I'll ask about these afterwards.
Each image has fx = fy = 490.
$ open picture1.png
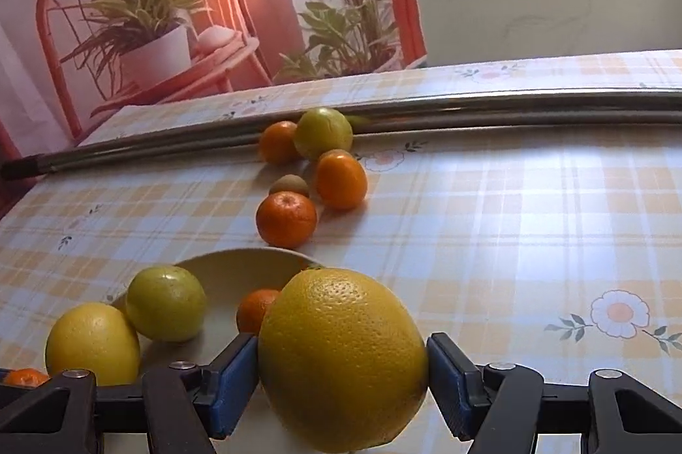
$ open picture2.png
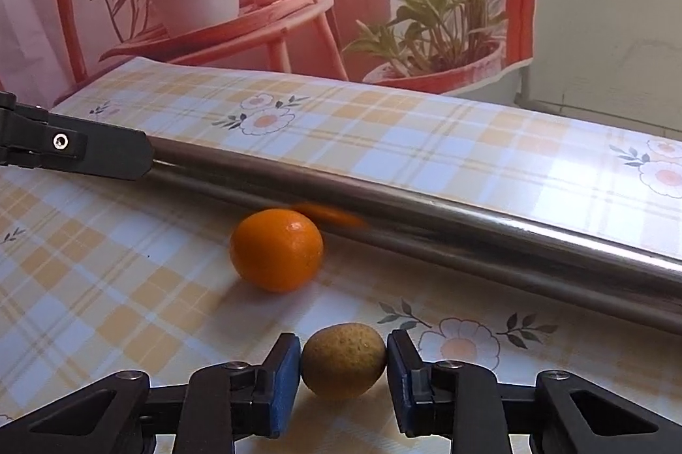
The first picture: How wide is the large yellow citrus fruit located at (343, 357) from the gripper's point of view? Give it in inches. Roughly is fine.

2 in

